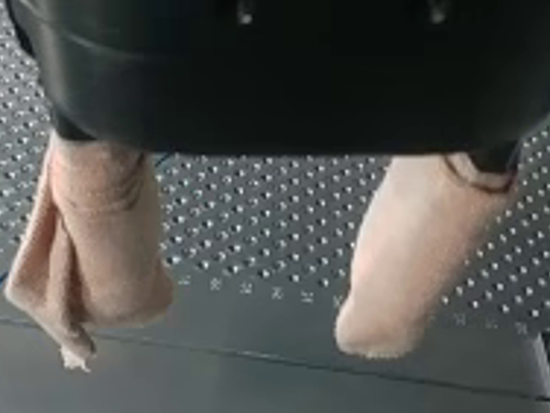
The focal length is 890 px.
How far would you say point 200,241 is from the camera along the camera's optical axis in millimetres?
590

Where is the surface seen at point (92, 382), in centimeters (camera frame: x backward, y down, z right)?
(-48.7, 9.8, -10.2)

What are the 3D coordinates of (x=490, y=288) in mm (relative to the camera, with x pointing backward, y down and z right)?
(-607, 55, 144)

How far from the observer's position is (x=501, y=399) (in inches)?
21.11

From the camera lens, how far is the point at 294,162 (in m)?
0.673

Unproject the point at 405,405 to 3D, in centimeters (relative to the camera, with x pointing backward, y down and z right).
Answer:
(-51.8, 11.5, 7.5)

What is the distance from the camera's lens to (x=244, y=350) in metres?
0.526

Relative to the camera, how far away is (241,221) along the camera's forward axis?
0.613 m

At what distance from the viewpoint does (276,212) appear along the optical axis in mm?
627

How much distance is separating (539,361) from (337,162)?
0.692ft

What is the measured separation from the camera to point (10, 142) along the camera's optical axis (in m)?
0.631

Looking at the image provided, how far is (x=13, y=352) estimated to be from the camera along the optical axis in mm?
493

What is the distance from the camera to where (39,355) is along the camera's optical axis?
49.4cm

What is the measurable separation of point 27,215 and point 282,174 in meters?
0.190
